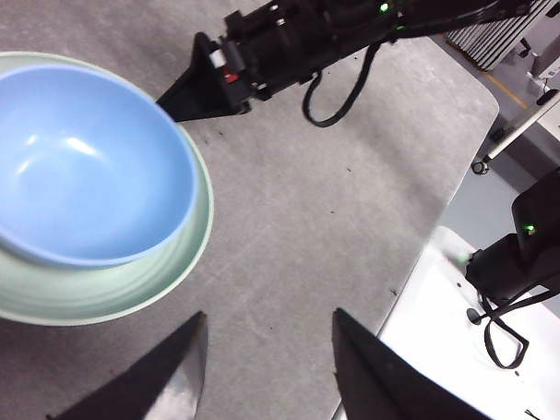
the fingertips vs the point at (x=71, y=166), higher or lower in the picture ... lower
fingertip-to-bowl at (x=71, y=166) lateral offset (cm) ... 14.0 left
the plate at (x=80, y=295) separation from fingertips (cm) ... 17.4
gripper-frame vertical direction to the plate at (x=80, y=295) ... down
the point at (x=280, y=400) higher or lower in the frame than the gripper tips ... lower
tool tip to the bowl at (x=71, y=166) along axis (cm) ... 18.3
